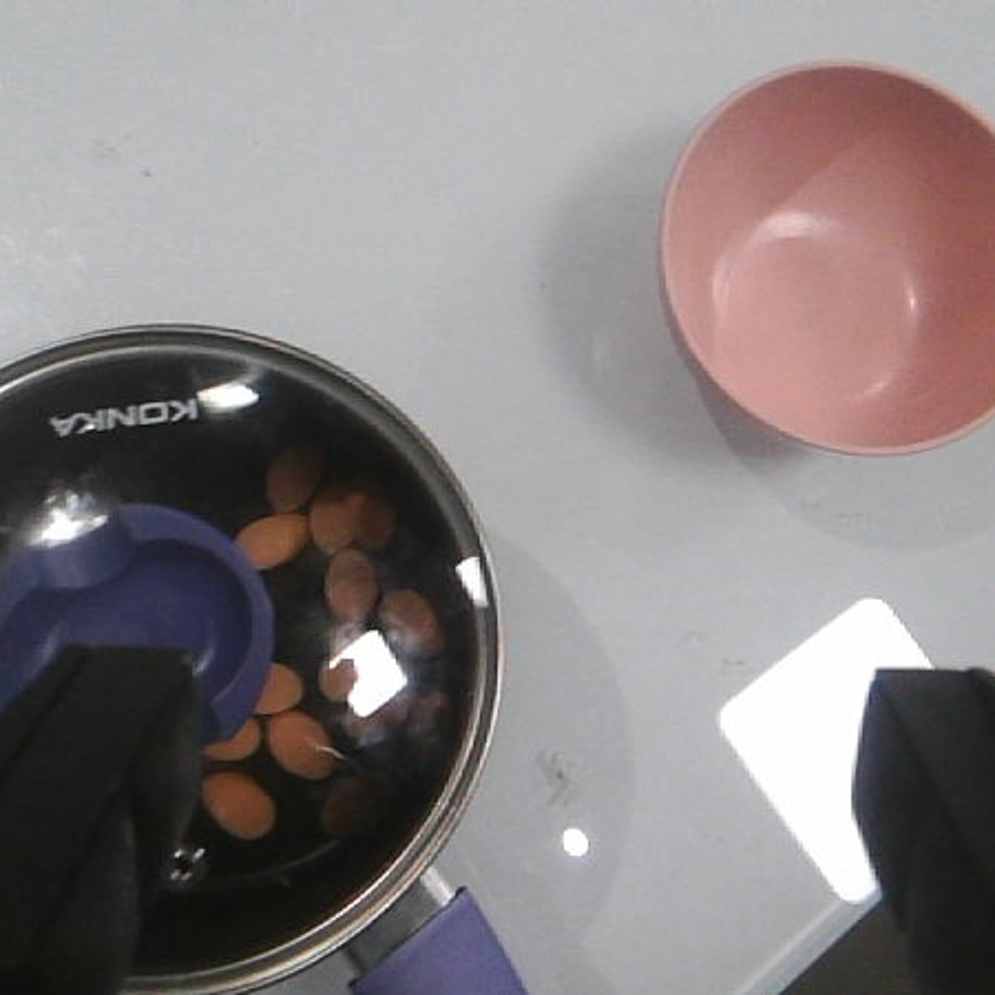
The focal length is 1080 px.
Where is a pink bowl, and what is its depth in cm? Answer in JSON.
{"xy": [861, 255], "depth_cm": 40.7}
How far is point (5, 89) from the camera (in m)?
0.39
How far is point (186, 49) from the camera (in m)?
0.40
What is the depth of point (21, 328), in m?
0.38
